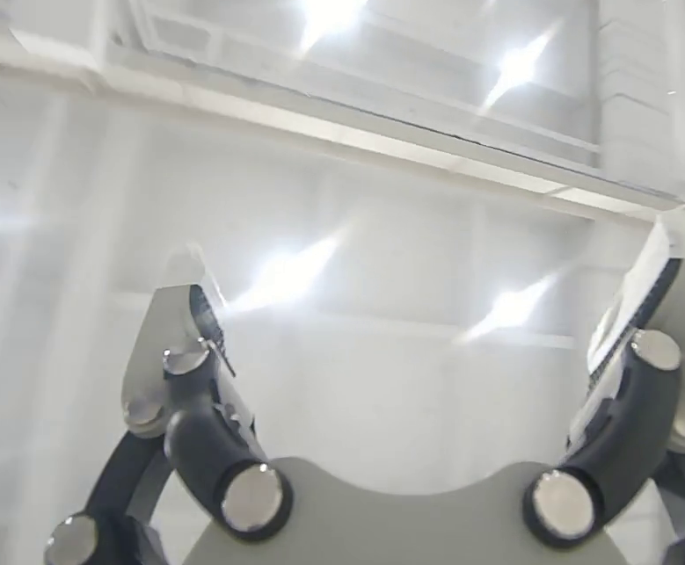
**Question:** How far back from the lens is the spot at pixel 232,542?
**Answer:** I'd estimate 0.062 m.

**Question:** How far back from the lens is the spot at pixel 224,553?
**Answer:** I'd estimate 0.061 m.

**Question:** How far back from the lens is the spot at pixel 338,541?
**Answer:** I'd estimate 0.059 m.

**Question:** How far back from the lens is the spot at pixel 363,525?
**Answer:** I'd estimate 0.060 m.

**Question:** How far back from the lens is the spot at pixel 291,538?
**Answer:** I'd estimate 0.060 m.

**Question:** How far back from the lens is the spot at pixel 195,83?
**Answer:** I'd estimate 2.104 m.

